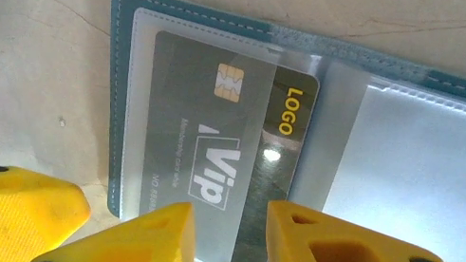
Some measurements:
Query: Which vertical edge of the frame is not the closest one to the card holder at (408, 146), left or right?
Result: Left
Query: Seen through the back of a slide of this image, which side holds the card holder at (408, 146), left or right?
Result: Left
